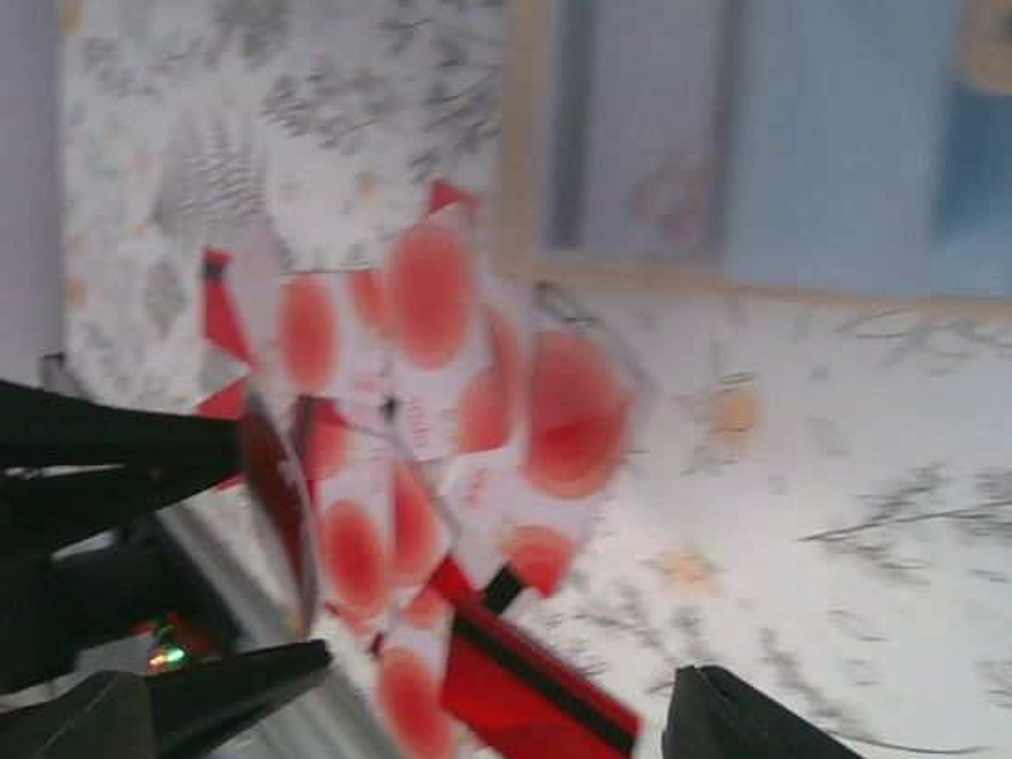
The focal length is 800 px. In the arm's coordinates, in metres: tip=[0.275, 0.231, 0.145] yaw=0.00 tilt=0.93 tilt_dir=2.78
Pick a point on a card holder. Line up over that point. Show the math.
Card holder: at (815, 139)
Going straight down, the gripper lands at: (904, 516)
Error right in the picture ≈ -0.018 m
Error up in the picture ≈ 0.082 m
Picture right, in the arm's axes = (cos(yaw), sin(yaw)) = (cos(0.00), sin(0.00)) = (1.000, 0.000)
Picture up, in the arm's axes = (-sin(yaw), cos(yaw)) = (0.000, 1.000)
Move = error right × picture right + error up × picture up = -0.018 × (1.000, 0.000) + 0.082 × (0.000, 1.000) = (-0.018, 0.082) m
Goal = tip + move = (0.275, 0.231) + (-0.018, 0.082) = (0.257, 0.313) m
Distance to move = √((-0.018)² + 0.082²) = 0.084 m
Already lined up (within 0.02 m)? 0.084 ≥ 0.02, so no
